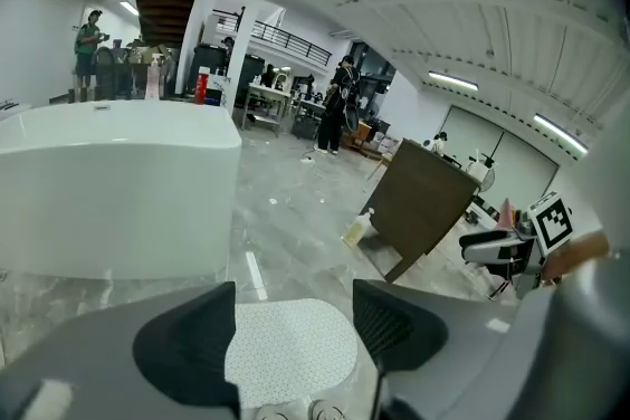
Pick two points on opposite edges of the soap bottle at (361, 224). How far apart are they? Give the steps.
Real size ≈ 28.9 cm
Edge pixels: (347, 244), (373, 209)
Apparent size = √((373 - 347)² + (244 - 209)²) = 44 px
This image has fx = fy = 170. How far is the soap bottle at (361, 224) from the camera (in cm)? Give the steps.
Distance from the camera = focal length · real size / apparent size = 170 · 28.9 / 44 = 111.7 cm
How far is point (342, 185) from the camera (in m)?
1.994
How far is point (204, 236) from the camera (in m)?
0.517
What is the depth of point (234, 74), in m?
2.333
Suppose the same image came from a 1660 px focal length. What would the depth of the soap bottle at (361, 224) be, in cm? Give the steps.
Distance from the camera = focal length · real size / apparent size = 1660 · 28.9 / 44 = 1090.3 cm
